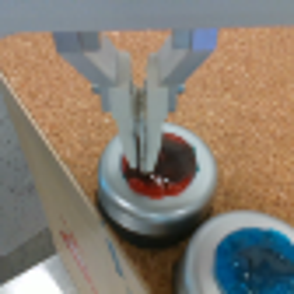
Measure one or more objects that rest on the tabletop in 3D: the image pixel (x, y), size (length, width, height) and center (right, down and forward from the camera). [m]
- silver round tin: [138, 215], [0.065, 0.058, 0.040], [0.005, 0.026, 0.214] m

